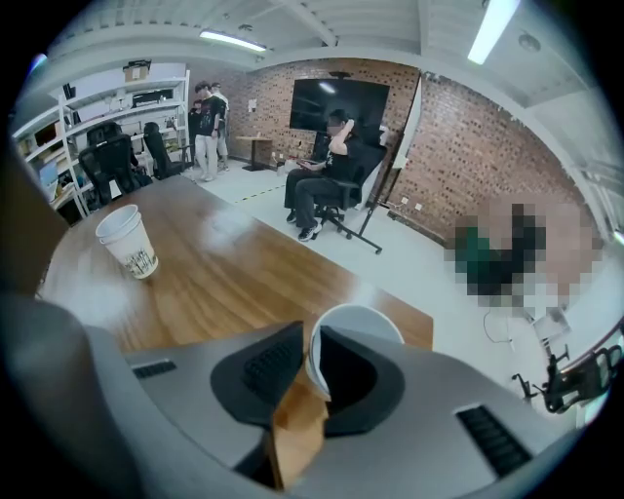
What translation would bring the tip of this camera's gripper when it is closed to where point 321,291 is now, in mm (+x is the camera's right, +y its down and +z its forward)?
(22, 13, 104)

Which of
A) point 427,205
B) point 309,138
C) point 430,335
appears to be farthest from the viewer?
point 309,138

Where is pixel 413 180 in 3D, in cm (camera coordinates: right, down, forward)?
(158.9, -102.2, 188.4)

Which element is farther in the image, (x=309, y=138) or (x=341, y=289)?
(x=309, y=138)

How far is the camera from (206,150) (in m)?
2.052

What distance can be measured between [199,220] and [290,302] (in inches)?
10.83

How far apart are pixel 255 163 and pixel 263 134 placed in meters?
0.717

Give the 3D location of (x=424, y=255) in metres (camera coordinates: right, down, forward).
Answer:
(1.508, 0.118, 1.664)

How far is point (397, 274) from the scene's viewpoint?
1323 millimetres

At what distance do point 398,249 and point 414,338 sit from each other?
1751 mm

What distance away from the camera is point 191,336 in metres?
0.126

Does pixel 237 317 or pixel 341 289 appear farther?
pixel 341 289

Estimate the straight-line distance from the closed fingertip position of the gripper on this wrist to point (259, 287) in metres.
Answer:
0.112

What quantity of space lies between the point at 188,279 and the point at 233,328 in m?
0.107

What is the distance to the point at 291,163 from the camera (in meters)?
2.428

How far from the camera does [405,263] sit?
1.470 meters

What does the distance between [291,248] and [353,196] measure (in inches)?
48.28

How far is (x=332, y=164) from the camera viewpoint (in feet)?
3.939

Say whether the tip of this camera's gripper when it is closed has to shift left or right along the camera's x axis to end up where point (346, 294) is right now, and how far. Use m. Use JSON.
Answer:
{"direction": "right", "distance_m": 0.061}

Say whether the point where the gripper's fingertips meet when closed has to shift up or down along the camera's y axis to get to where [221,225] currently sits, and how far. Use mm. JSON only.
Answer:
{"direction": "up", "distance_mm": 98}

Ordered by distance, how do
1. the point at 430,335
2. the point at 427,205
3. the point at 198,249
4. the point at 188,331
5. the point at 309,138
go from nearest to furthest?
1. the point at 188,331
2. the point at 430,335
3. the point at 198,249
4. the point at 427,205
5. the point at 309,138

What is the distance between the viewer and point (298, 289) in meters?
0.206

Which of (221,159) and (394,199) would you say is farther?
(221,159)

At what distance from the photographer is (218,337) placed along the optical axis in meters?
0.135

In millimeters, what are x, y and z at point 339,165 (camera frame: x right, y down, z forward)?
(251, -710, 1167)

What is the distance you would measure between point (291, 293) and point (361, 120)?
6.375 ft

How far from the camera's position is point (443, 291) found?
123.4cm
